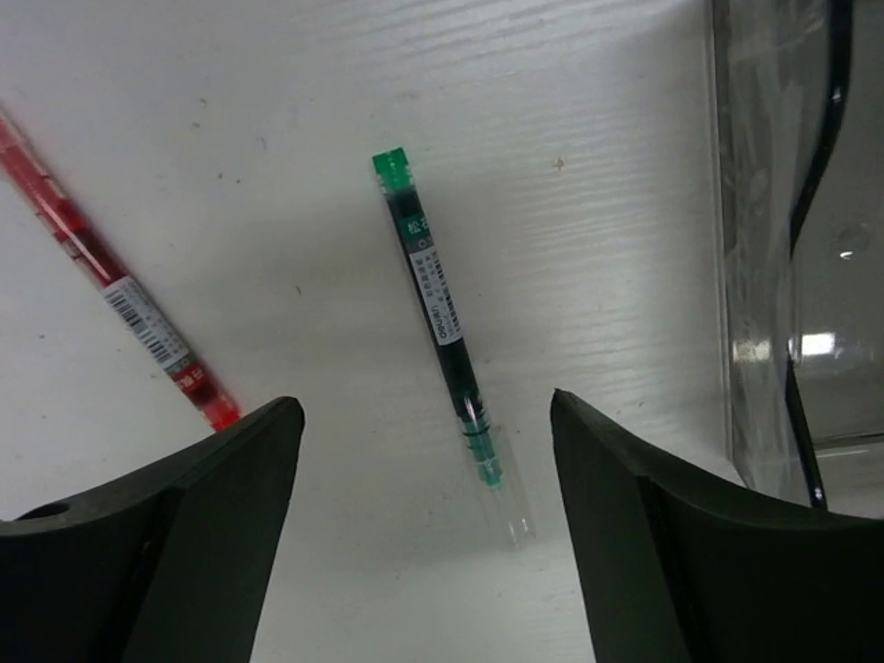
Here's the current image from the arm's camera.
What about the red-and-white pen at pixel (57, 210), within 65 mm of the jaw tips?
no
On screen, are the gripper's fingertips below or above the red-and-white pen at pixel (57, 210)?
below
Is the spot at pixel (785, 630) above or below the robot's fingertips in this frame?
below
